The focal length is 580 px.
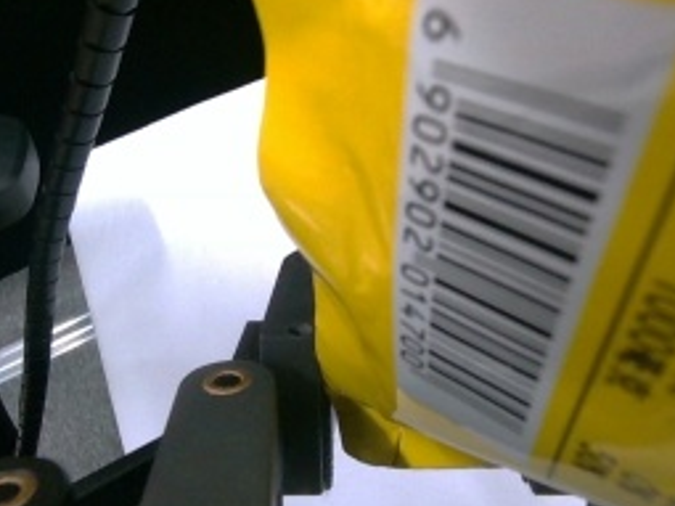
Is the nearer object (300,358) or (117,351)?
(300,358)

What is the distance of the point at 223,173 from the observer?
1.111ft

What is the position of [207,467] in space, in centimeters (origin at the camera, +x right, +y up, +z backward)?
(-1.5, -2.4, -6.5)

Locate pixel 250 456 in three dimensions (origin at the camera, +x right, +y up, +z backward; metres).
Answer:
(-0.010, -0.024, -0.067)

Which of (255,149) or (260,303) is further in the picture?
(255,149)

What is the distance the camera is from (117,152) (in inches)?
14.87

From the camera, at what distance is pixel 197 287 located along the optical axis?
0.279 m

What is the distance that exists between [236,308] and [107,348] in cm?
6.1

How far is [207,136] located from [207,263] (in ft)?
0.377

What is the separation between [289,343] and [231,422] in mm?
20

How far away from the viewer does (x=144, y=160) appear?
0.365 metres

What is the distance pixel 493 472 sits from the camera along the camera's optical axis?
189mm

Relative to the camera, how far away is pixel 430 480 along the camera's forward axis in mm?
191

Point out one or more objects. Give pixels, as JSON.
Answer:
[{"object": "barcode", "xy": [506, 250]}]

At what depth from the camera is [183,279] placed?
0.285 meters

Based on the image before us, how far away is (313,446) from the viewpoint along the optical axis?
86 mm

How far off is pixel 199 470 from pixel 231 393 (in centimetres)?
1.5

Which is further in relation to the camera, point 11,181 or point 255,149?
point 255,149
